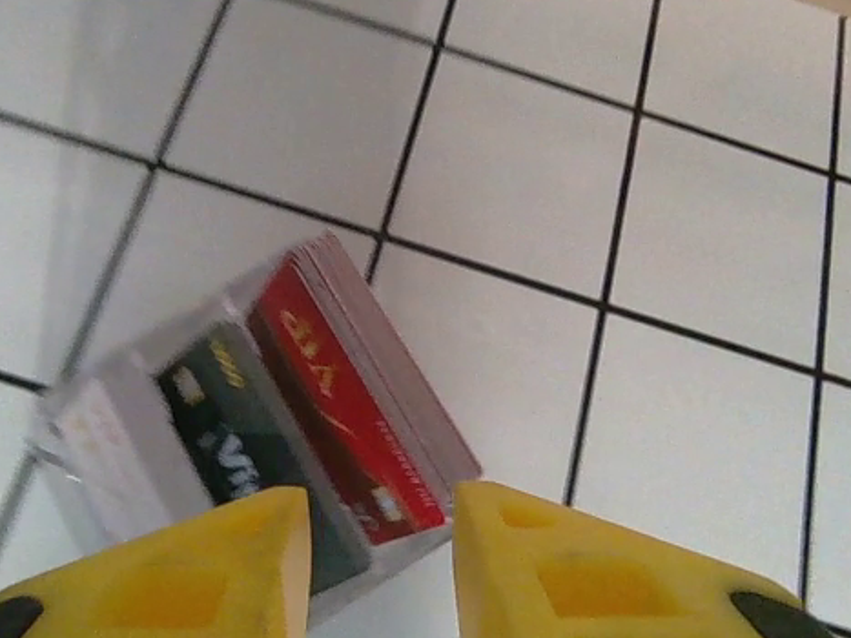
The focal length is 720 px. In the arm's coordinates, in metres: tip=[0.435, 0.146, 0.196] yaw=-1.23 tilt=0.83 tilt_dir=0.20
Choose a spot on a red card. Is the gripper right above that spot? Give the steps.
Red card: at (347, 423)
Spot straight below the gripper: (304, 524)
Error right in the picture ≈ 0.008 m
Error up in the picture ≈ 0.028 m
Picture right, in the arm's axes = (cos(yaw), sin(yaw)) = (cos(-1.23), sin(-1.23)) = (0.334, -0.942)
Picture up, in the arm's axes = (-sin(yaw), cos(yaw)) = (0.942, 0.334)
Move = error right × picture right + error up × picture up = 0.008 × (0.334, -0.942) + 0.028 × (0.942, 0.334) = (0.029, 0.002) m
New position = tip + move = (0.435, 0.146) + (0.029, 0.002) = (0.464, 0.148) m
Distance to move = √(0.029² + 0.002²) = 0.029 m
Lined up (within 0.02 m)? 0.029 ≥ 0.02, so no
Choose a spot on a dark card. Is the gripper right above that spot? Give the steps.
Dark card: at (228, 442)
Spot straight below the gripper: (304, 524)
Error right in the picture ≈ -0.026 m
Error up in the picture ≈ 0.024 m
Picture right, in the arm's axes = (cos(yaw), sin(yaw)) = (cos(-1.23), sin(-1.23)) = (0.334, -0.942)
Picture up, in the arm's axes = (-sin(yaw), cos(yaw)) = (0.942, 0.334)
Move = error right × picture right + error up × picture up = -0.026 × (0.334, -0.942) + 0.024 × (0.942, 0.334) = (0.014, 0.033) m
New position = tip + move = (0.435, 0.146) + (0.014, 0.033) = (0.449, 0.179) m
Distance to move = √(0.014² + 0.033²) = 0.036 m
Lined up (within 0.02 m)? 0.036 ≥ 0.02, so no
